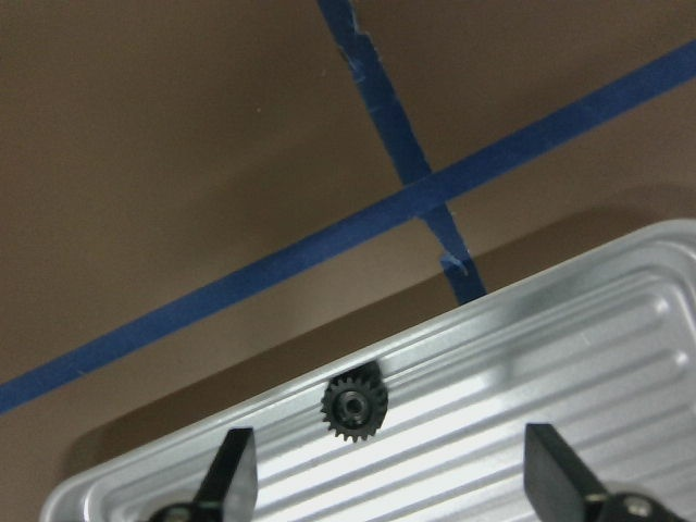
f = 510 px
### If the end effector wanted to touch the ribbed metal tray at 583,347, how should it shift along each of its own axes? Answer in a sentence.
Travel 6.4 centimeters right, 2.9 centimeters up and 0.8 centimeters forward.

### teleop check: sideways distance from claw to the small black bearing gear at 356,397? Answer in a sentence.
It's 1.0 centimeters left.

### tell me up or down in the wrist image to point at the small black bearing gear at 356,397
Tell me briefly.
Up.

